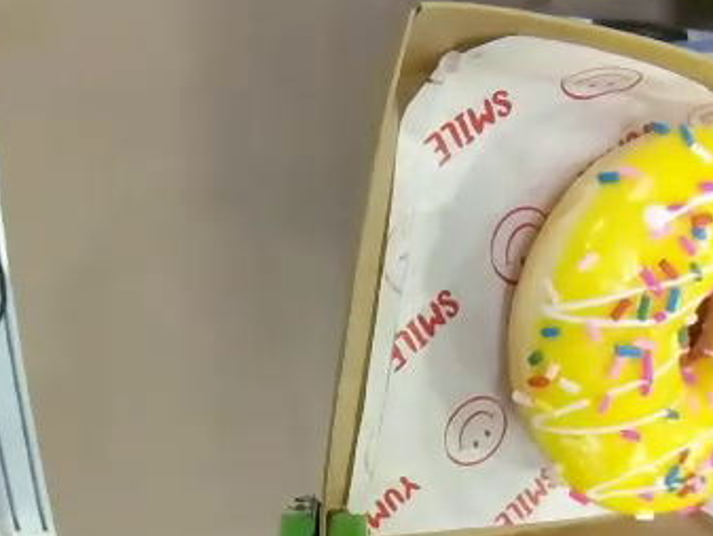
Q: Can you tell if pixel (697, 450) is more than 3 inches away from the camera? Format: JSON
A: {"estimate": true}
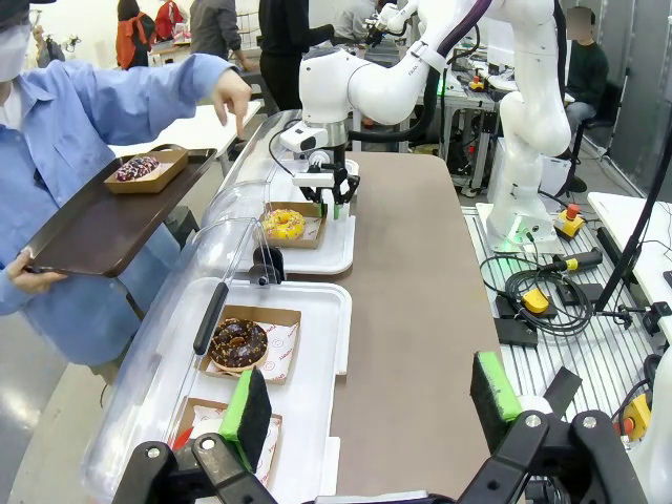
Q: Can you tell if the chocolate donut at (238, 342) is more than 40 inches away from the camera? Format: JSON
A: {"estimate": false}
